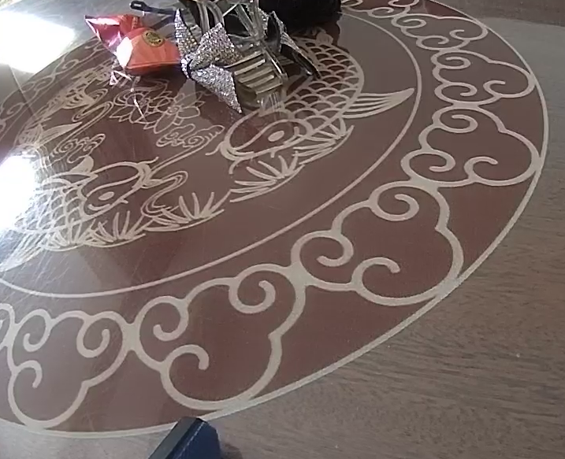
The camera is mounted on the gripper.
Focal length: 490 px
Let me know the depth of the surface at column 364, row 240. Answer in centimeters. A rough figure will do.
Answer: 15 centimeters
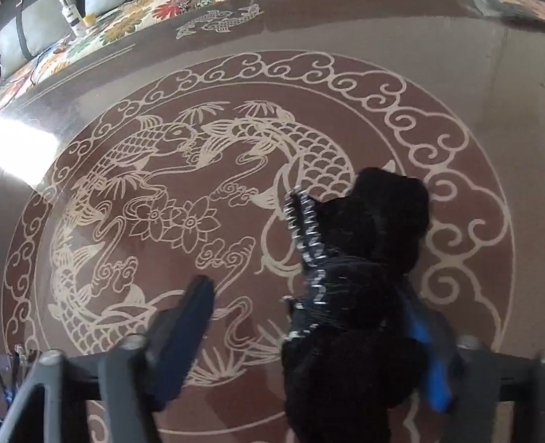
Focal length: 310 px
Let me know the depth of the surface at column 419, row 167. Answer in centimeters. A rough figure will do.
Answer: 15 centimeters
